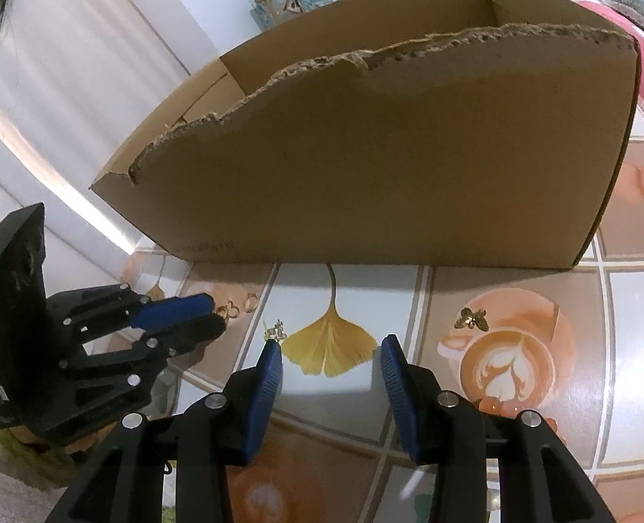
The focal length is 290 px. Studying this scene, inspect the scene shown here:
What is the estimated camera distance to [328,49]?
23.4 cm

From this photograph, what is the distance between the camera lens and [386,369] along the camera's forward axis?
0.365ft

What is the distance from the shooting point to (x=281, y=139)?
0.301ft

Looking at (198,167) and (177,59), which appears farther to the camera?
(177,59)

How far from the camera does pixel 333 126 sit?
8.2 cm

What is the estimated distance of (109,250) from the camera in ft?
3.388

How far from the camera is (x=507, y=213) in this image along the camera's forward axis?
0.091 m

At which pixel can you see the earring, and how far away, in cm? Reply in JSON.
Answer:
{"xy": [275, 329], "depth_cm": 16.3}

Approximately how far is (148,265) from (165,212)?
0.508ft

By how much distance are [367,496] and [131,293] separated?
0.191m

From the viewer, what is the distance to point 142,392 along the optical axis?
4.68 inches

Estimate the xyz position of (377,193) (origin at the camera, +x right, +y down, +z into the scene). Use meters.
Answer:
(0.021, -0.025, 0.105)

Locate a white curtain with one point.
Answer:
(49, 81)

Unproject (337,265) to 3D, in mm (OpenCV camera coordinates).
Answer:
(9, 3, 167)

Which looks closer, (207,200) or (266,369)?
(266,369)

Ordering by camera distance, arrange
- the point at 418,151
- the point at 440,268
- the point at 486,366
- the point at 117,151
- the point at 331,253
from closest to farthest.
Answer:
the point at 418,151 < the point at 486,366 < the point at 440,268 < the point at 331,253 < the point at 117,151

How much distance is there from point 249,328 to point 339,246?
0.076 metres

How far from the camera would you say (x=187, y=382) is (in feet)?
0.556

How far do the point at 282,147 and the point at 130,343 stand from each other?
0.783ft
